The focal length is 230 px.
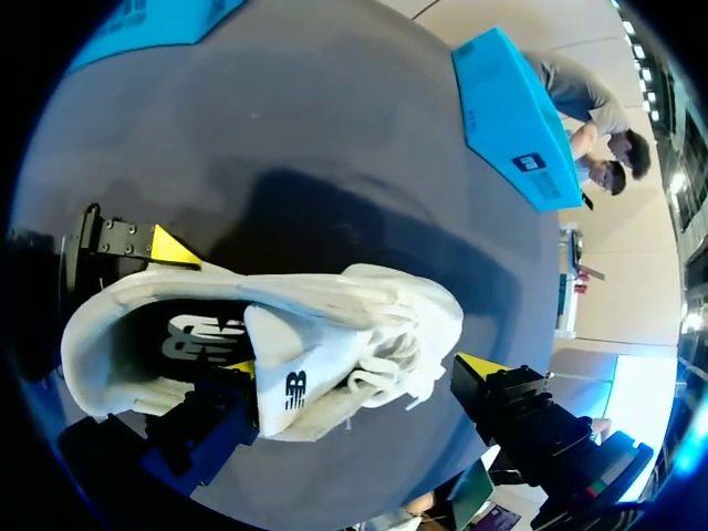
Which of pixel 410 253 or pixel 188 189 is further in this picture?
pixel 410 253

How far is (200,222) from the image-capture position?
139 millimetres

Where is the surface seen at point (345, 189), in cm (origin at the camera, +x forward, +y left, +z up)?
(20.4, 2.2, 7.6)

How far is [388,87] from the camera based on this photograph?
23.0 centimetres

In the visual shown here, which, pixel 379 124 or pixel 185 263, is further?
pixel 379 124

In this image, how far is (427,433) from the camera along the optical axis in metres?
0.273

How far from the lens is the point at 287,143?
0.565ft

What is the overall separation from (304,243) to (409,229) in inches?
4.53

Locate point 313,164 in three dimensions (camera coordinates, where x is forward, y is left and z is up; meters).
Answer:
(0.187, 0.050, 0.096)

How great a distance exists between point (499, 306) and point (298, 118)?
400mm

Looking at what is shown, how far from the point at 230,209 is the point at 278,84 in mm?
137

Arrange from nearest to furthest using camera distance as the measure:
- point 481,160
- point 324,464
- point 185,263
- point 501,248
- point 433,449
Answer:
point 185,263
point 324,464
point 433,449
point 481,160
point 501,248

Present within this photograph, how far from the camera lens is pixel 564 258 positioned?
1.225 metres

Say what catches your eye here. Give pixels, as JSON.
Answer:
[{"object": "floppy tongue", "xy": [290, 371]}]

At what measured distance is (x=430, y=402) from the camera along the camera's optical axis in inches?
10.65

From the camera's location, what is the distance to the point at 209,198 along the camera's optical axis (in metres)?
0.142

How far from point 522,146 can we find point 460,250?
209 mm

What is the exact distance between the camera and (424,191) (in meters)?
0.257
